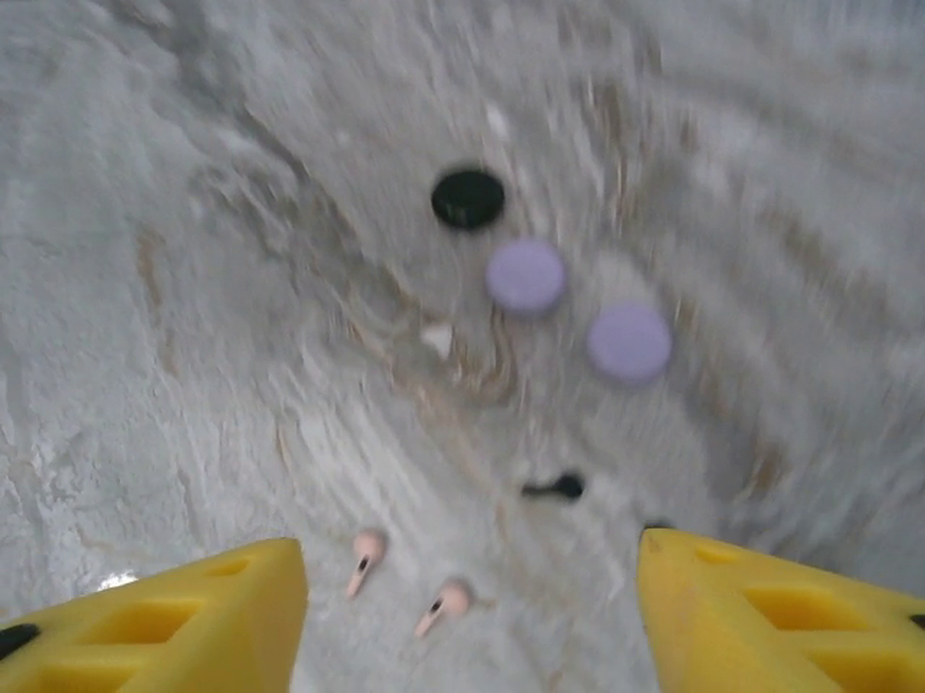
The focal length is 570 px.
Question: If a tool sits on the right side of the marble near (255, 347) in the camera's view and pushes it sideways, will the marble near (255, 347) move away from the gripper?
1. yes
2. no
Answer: 1. yes

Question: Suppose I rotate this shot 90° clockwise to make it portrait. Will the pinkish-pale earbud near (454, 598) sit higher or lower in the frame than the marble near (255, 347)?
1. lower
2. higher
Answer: 1. lower

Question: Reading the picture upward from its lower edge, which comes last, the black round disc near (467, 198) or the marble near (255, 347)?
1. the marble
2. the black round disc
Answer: 2. the black round disc

